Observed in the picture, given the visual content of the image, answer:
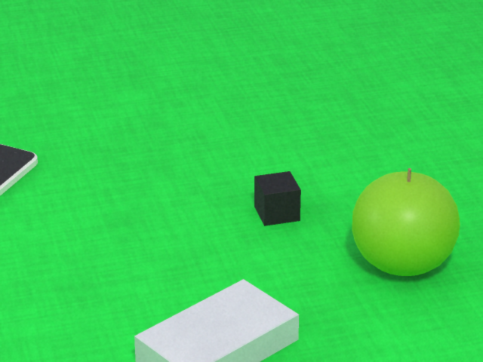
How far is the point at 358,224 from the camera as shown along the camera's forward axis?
1006 millimetres

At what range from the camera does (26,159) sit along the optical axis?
115.6cm

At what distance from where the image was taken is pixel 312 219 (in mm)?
1094

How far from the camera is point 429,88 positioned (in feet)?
4.214

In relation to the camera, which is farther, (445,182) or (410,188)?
(445,182)

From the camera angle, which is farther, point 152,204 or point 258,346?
point 152,204

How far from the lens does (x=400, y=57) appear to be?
1.340m

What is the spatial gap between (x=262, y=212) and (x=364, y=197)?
106 millimetres

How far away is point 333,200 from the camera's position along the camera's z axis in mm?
1117

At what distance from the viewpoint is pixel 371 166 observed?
1.164 metres

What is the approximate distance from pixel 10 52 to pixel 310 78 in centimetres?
29.3

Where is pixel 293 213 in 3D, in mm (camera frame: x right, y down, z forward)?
(40, 25, 1085)

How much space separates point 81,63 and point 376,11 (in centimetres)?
31.5

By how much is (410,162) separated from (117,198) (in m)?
0.248

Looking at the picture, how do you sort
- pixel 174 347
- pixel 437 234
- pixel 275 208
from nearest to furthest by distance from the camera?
pixel 174 347
pixel 437 234
pixel 275 208

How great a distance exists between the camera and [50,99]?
1.264m

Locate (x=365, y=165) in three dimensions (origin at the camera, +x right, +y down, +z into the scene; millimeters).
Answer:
(104, -13, 1165)
